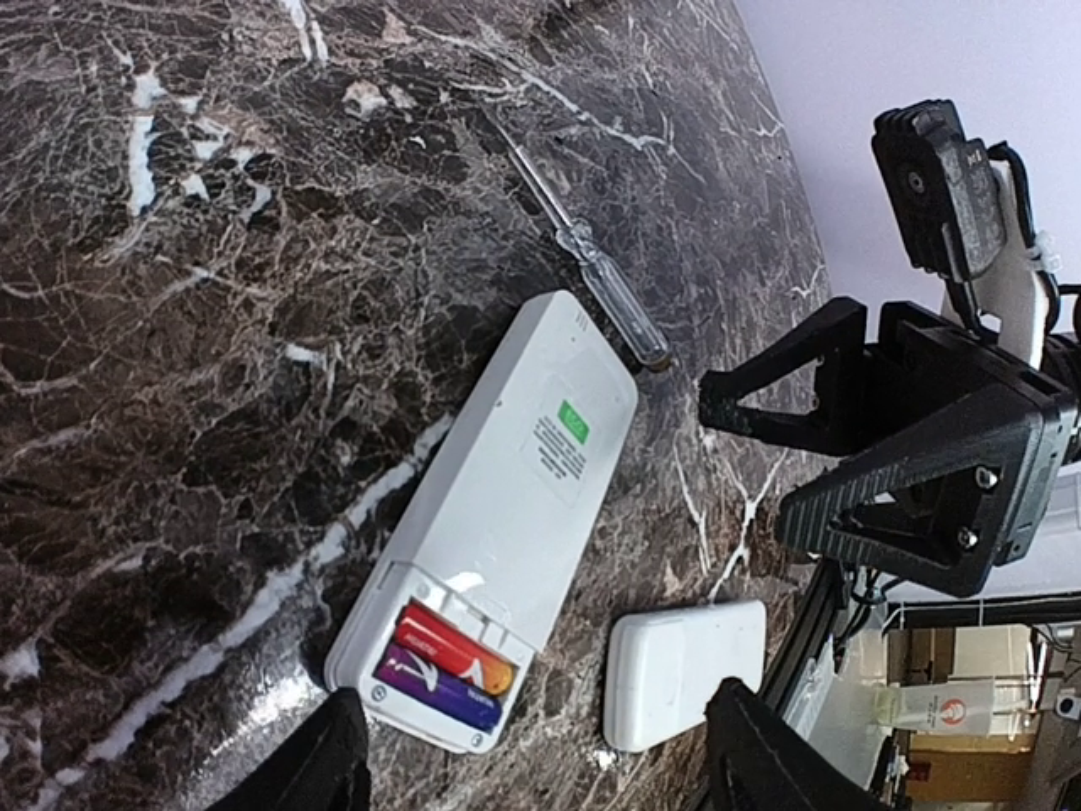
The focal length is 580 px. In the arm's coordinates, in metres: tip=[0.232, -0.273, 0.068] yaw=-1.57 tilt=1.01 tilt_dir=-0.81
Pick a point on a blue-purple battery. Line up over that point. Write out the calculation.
Blue-purple battery: pixel (402, 668)
Going straight down, the gripper lands at: (392, 670)
Gap right in the image: about 0.003 m
Gap up in the image: about 0.000 m
Image right, in the arm's axes = (cos(yaw), sin(yaw)) = (cos(-1.57), sin(-1.57)) = (0.001, -1.000)
Image up, in the arm's axes = (-sin(yaw), cos(yaw)) = (1.000, 0.001)
Move = gap right * image right + gap up * image up = 0.003 * (0.001, -1.000) + 0.000 * (1.000, 0.001) = (0.000, -0.003) m
Goal = tip + move = (0.232, -0.273) + (0.000, -0.003) = (0.232, -0.276) m
Length of the move = sqrt(0.000^2 + (-0.003)^2) = 0.003 m
Lined up before the move (within 0.02 m)? 0.003 < 0.02, so yes
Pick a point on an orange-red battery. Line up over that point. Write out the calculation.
Orange-red battery: pixel (426, 634)
Going straight down, the gripper lands at: (392, 670)
Gap right in the image: about 0.010 m
Gap up in the image: about 0.008 m
Image right, in the arm's axes = (cos(yaw), sin(yaw)) = (cos(-1.57), sin(-1.57)) = (0.001, -1.000)
Image up, in the arm's axes = (-sin(yaw), cos(yaw)) = (1.000, 0.001)
Move = gap right * image right + gap up * image up = 0.010 * (0.001, -1.000) + 0.008 * (1.000, 0.001) = (0.008, -0.010) m
Goal = tip + move = (0.232, -0.273) + (0.008, -0.010) = (0.240, -0.283) m
Length of the move = sqrt(0.008^2 + (-0.010)^2) = 0.013 m
Lined up before the move (within 0.02 m)? 0.013 < 0.02, so yes
